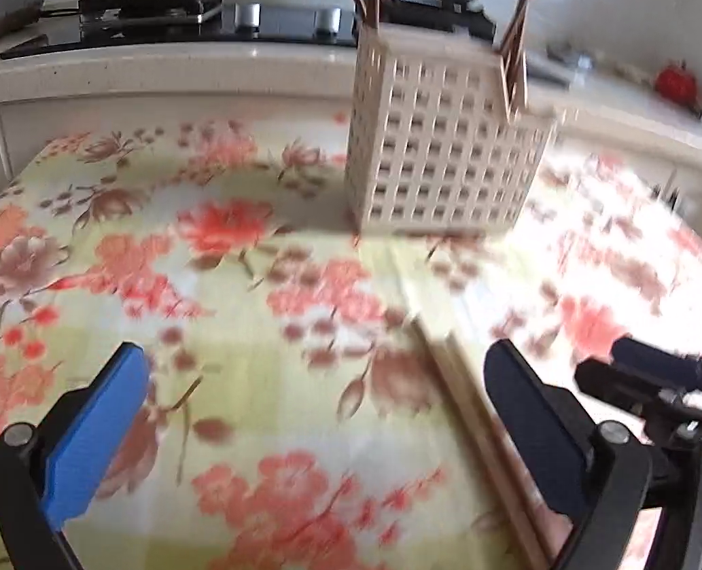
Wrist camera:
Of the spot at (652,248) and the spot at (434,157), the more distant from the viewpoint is the spot at (652,248).
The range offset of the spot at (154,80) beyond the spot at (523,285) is 5 cm.
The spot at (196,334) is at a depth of 23 cm.
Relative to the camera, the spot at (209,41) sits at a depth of 41 cm.
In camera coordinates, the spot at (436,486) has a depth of 18 cm.
